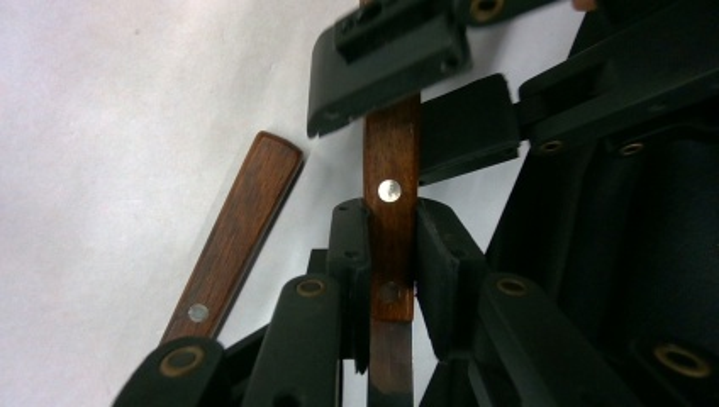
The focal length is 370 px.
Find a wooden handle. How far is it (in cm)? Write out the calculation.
Location: (273, 161)
Edges: (211, 235), (255, 257)
Apparent size = √((255 − 211)² + (257 − 235)²) = 49 px
Physical size ≈ 1.6 cm
Distance from the camera = focal length × physical size / apparent size = 370 × 1.6 / 49 = 12.1 cm
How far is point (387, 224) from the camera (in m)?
0.087
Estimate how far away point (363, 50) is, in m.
0.079
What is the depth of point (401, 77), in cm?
7.7
